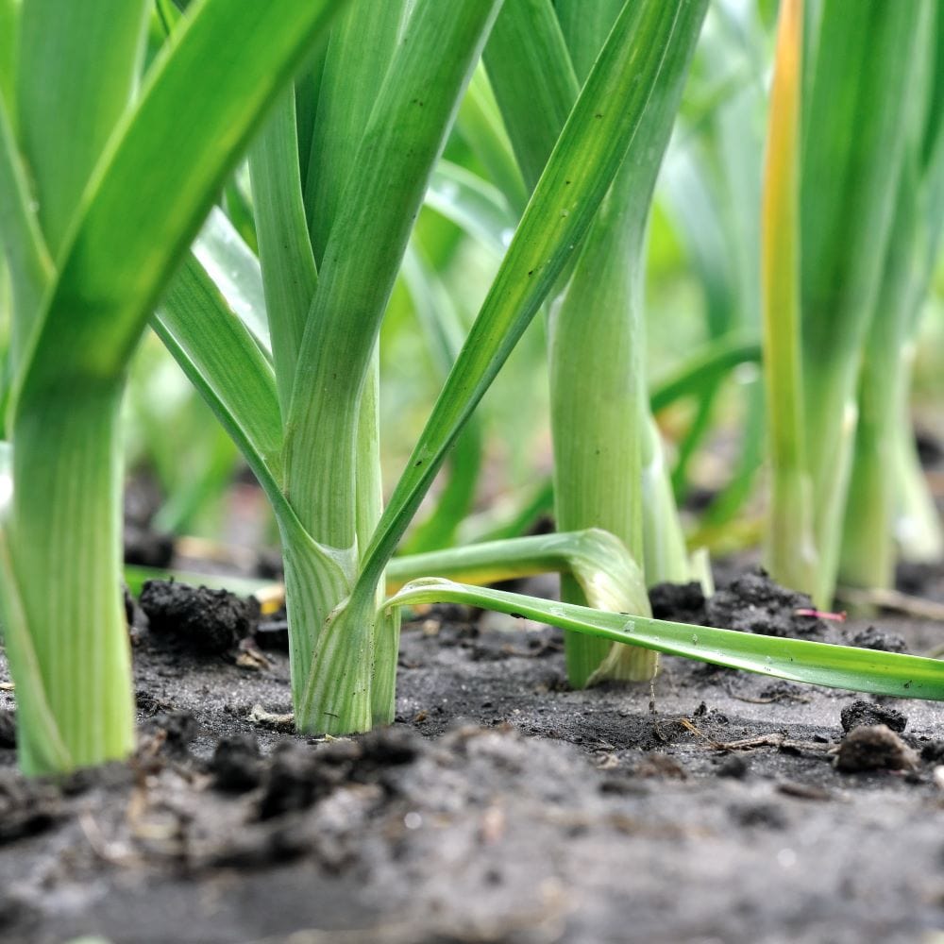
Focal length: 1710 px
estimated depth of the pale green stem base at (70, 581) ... 40.4 centimetres
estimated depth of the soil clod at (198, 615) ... 57.2 centimetres
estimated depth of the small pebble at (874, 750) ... 45.9 centimetres
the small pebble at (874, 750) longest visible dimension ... 2.0 centimetres
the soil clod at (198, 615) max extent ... 3.8 centimetres
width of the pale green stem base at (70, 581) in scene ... 2.6 centimetres
